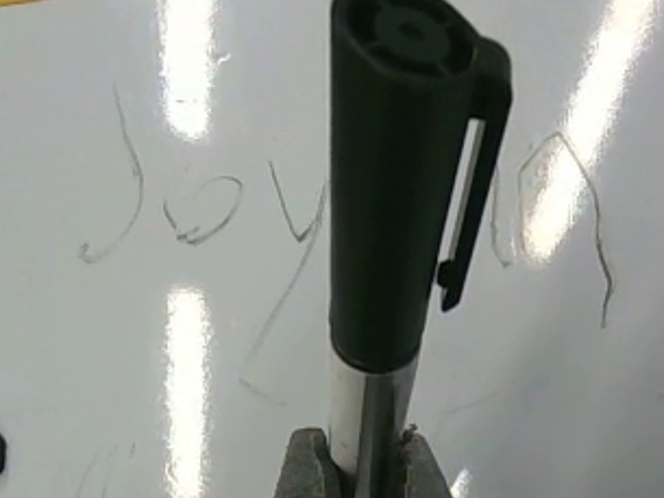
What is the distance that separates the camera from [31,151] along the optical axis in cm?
24.9

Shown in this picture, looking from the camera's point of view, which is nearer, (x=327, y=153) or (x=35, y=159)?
(x=327, y=153)

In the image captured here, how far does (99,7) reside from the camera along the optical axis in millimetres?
234

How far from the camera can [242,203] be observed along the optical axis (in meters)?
0.222

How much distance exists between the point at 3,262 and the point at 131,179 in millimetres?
50

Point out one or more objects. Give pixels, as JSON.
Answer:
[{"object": "marker", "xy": [397, 203]}]

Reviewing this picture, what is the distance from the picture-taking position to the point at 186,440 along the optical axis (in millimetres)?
227

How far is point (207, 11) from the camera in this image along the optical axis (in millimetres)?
223

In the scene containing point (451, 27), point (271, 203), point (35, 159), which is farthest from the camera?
point (35, 159)

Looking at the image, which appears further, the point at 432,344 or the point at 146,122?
the point at 146,122

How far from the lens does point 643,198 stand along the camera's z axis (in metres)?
0.179

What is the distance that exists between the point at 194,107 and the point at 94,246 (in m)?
0.049

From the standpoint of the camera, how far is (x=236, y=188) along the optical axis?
22.3 centimetres

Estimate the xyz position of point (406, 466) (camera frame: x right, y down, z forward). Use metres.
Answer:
(0.011, 0.033, 0.125)

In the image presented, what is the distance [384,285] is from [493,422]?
115 millimetres

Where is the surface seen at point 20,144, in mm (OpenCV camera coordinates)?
(-87, -29, 250)

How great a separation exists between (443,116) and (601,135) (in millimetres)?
126

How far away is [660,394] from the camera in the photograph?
0.175 metres
